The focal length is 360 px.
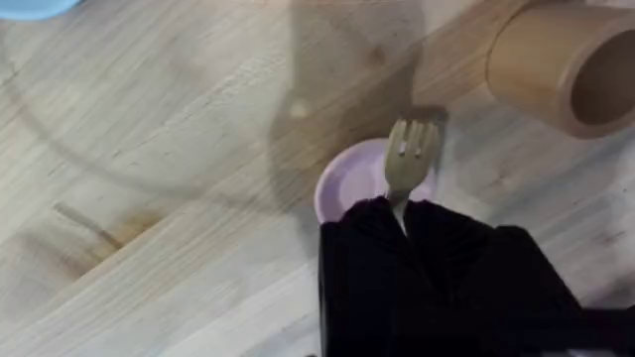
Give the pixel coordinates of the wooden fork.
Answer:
(411, 158)

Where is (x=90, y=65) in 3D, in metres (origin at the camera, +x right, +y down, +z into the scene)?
(-0.112, -0.058, 0.180)

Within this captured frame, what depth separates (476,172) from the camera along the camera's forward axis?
0.819ft

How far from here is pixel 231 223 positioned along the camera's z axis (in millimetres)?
239

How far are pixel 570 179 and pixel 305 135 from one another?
0.203 m

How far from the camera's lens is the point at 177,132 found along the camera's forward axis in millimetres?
204

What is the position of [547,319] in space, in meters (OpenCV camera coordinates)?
(0.069, 0.041, 0.107)

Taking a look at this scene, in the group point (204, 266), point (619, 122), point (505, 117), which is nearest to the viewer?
point (619, 122)

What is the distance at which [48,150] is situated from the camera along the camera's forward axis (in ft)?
0.647

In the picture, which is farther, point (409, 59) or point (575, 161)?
point (575, 161)

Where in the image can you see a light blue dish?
[36, 8]

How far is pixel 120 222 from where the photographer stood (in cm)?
22.6

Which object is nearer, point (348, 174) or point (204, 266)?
point (348, 174)

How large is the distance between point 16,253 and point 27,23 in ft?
0.462

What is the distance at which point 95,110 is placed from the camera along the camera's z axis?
0.627 feet

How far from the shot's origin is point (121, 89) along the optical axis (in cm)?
18.8

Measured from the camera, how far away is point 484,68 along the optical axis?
0.213 metres

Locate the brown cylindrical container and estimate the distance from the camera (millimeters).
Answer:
[566, 64], 159 millimeters

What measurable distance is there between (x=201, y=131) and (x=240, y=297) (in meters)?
0.134

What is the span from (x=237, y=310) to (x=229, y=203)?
9.7 centimetres
